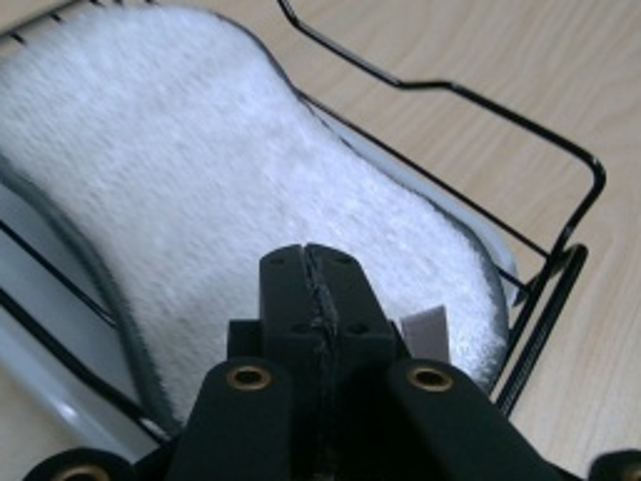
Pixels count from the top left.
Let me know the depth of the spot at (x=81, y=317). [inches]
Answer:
6.2 inches
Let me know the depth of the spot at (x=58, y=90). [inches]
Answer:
5.8 inches
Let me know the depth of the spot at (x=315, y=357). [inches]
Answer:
3.0 inches
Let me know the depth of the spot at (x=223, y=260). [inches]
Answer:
4.8 inches
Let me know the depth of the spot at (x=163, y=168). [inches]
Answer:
5.6 inches
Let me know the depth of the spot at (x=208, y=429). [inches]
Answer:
2.3 inches
